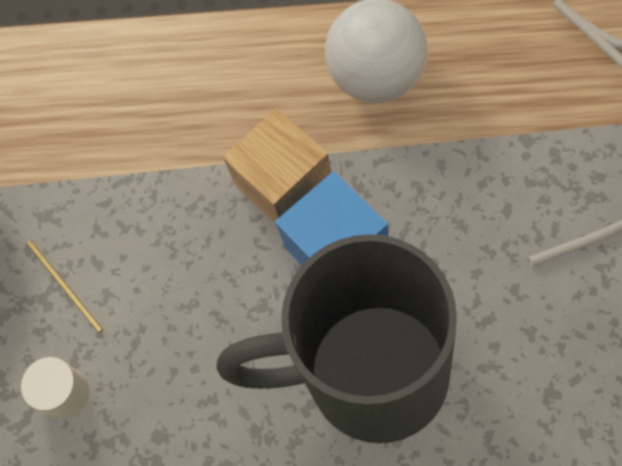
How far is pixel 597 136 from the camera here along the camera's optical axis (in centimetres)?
52.8

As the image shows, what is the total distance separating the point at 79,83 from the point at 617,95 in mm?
315

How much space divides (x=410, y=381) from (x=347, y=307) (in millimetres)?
49

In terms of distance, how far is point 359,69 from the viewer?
1.670ft

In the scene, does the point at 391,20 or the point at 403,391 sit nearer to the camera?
the point at 403,391

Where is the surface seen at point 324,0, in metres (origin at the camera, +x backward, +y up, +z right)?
(-1.701, 0.413, 0.023)

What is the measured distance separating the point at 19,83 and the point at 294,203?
0.197 meters

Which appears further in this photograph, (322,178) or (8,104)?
(8,104)

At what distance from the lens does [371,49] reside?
1.652 feet

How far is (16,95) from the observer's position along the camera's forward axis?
1.904ft

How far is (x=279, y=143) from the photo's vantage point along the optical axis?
50.4 cm

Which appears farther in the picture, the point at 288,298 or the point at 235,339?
the point at 235,339

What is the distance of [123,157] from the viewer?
55.7cm

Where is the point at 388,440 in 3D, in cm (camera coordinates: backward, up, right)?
(-47.3, -10.2, 3.8)

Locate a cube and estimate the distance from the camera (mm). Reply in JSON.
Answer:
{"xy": [277, 164], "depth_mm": 499}

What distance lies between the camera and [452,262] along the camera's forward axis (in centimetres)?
51.1

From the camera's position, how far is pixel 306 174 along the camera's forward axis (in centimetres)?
49.7

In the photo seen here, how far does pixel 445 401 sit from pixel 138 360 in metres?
0.163
